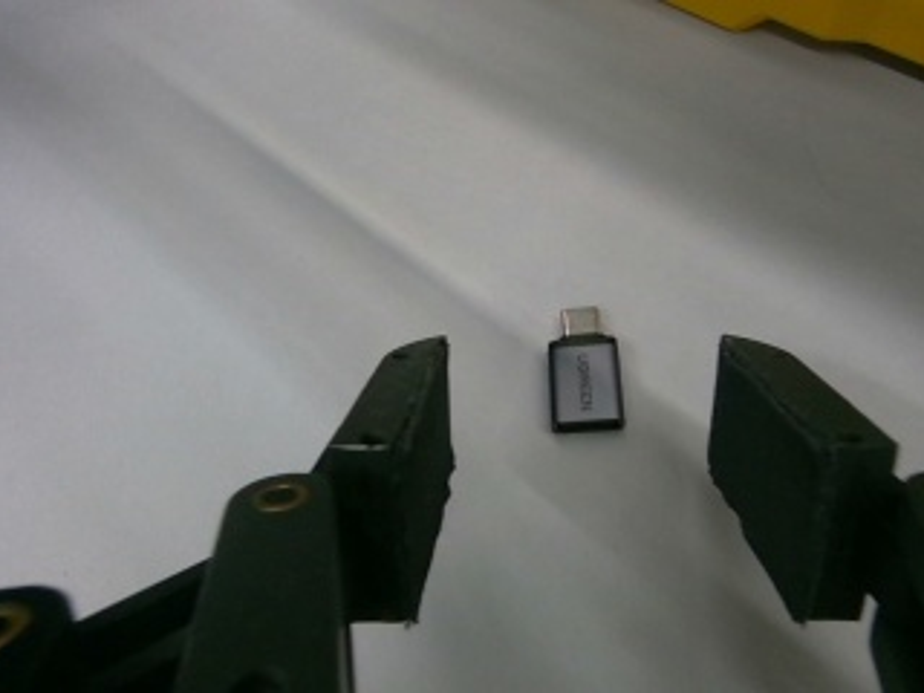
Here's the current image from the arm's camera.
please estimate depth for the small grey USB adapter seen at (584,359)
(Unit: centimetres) Roughly 12.6 centimetres.
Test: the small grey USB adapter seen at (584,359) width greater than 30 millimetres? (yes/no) No
